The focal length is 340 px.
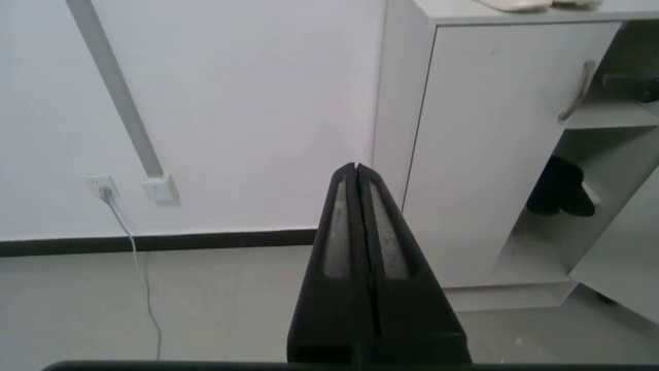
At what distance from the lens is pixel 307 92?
0.62 m

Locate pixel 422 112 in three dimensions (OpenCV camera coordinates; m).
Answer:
(0.115, -0.093, 0.399)

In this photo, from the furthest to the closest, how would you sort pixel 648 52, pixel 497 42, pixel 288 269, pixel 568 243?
1. pixel 288 269
2. pixel 568 243
3. pixel 648 52
4. pixel 497 42

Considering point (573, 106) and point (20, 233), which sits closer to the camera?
point (573, 106)

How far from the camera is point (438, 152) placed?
44.2 centimetres

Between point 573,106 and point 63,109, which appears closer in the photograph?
point 573,106

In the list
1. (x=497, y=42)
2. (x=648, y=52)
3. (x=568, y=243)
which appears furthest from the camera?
(x=568, y=243)

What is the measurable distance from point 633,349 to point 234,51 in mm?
1014

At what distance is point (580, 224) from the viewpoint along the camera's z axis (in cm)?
64.4

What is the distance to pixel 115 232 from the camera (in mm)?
813

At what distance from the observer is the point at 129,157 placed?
678 millimetres

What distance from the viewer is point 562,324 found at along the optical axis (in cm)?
75.0

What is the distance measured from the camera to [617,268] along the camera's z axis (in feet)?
2.01

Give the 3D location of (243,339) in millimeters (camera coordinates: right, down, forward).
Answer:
(-177, 318, 715)

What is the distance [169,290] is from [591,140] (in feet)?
3.09

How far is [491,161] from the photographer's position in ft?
1.51

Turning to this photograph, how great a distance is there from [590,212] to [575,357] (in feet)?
1.11

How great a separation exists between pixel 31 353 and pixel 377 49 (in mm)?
917

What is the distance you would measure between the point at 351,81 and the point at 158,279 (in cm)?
63.9

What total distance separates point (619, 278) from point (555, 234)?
0.436 feet

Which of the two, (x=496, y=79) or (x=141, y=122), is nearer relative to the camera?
(x=496, y=79)

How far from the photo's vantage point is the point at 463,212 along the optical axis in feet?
1.73

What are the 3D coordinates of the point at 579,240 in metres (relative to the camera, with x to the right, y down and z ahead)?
(0.496, 0.098, 0.648)
